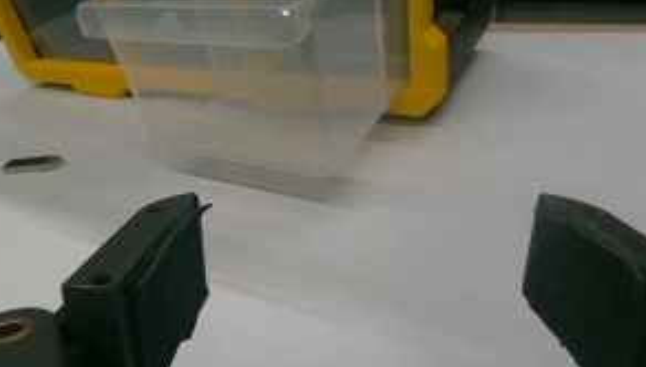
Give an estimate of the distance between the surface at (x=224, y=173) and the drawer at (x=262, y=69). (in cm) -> 9.4
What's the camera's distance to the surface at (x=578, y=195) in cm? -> 22.7
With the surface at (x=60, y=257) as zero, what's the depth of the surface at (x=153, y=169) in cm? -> 6.6
